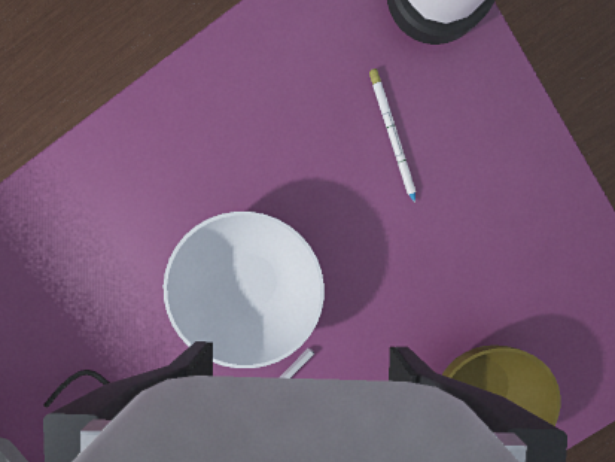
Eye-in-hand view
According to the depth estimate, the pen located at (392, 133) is 35 centimetres from the camera.
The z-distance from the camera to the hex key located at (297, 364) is 37 centimetres.
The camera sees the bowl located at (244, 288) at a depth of 36 centimetres.
